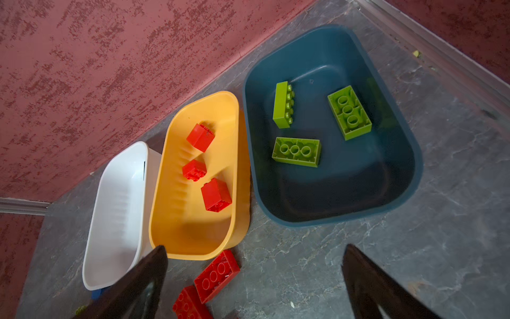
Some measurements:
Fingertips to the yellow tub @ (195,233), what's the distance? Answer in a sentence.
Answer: The yellow tub sits 25.3 cm from the gripper's fingertips.
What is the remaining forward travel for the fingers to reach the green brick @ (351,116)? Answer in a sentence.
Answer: For the fingertips to be even with the green brick @ (351,116), the arm must advance 16.6 cm.
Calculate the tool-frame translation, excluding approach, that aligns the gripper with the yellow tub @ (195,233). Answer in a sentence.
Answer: To line the gripper up with the yellow tub @ (195,233) in its own frame, it should move 9.6 cm left and 16.9 cm down.
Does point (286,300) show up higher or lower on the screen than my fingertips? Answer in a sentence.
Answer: Point (286,300) is lower in the picture.
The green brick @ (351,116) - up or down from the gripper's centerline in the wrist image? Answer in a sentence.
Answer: To aim directly at the green brick @ (351,116), the end effector must shift, in its own camera frame, up.
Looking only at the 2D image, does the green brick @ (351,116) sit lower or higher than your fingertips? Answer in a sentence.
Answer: In the 2D image, the green brick @ (351,116) appears higher than the fingertips.
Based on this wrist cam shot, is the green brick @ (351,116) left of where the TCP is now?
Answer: Nope.
